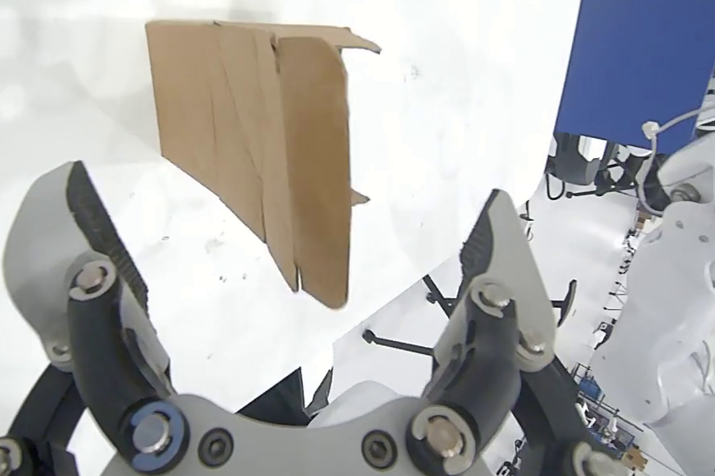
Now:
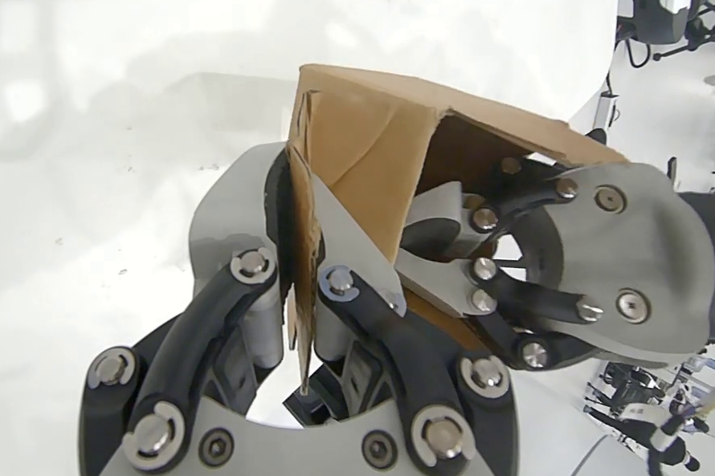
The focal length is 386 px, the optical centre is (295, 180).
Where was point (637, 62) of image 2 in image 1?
[552, 195]
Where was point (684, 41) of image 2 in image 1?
[593, 186]
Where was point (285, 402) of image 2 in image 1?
[242, 410]
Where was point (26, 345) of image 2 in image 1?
hidden
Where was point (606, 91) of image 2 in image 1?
[524, 213]
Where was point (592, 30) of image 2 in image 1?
[531, 151]
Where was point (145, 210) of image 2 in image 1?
[200, 191]
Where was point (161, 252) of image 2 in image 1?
[197, 231]
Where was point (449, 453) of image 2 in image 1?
on the gripper
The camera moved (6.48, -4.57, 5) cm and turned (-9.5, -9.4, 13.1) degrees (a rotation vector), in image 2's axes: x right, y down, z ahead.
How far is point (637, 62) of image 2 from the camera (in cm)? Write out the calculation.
In image 1: (552, 195)
Lens distortion: too large to triangulate
Depth ≈ 236.8 cm
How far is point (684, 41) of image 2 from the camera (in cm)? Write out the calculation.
In image 1: (593, 186)
Lens distortion: too large to triangulate
Depth ≈ 249.7 cm
